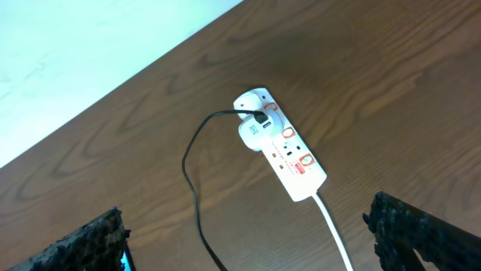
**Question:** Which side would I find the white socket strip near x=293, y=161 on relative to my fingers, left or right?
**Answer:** right

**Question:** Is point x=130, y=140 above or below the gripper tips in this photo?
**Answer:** above

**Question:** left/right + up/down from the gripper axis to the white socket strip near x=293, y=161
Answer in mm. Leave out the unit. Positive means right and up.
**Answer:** (87, -130)

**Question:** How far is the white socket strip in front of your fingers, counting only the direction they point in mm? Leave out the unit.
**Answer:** 266

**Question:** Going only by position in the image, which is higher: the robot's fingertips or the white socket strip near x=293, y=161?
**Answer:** the white socket strip near x=293, y=161

